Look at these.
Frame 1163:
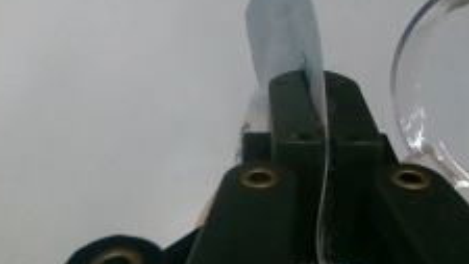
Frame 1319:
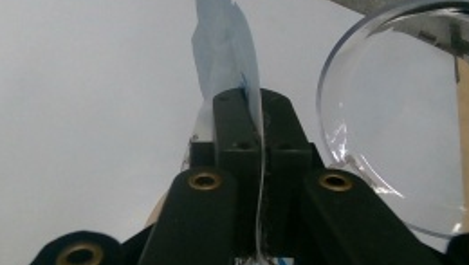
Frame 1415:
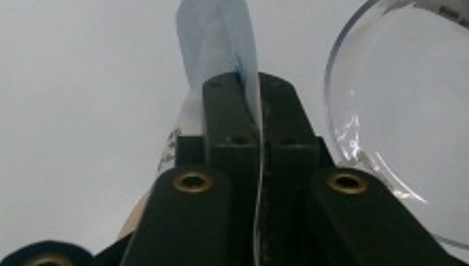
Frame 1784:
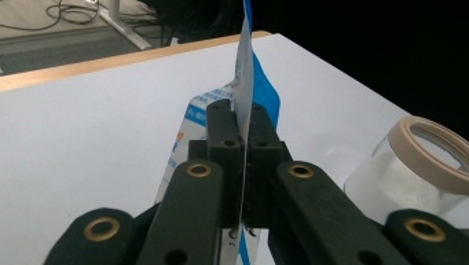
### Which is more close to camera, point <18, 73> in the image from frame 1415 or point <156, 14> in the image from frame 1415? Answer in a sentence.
The closer one is point <18, 73> in the image from frame 1415.

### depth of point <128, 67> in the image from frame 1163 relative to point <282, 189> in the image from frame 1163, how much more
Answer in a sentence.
That's about 19.6 centimetres.

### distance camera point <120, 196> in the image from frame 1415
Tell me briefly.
Roughly 23.5 centimetres.

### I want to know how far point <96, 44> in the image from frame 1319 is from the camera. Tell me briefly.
Somewhere near 27.4 centimetres.

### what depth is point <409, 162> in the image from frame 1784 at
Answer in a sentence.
The camera is 25.3 centimetres from point <409, 162> in the image from frame 1784.

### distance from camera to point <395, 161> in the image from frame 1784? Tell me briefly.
Somewhere near 26.5 centimetres.

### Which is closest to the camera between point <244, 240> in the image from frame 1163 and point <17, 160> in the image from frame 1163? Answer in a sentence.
Point <244, 240> in the image from frame 1163 is the nearer one.

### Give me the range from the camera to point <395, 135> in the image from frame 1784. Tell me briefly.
26.8 centimetres from the camera.

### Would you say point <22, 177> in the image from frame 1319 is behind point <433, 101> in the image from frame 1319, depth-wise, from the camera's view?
Nope

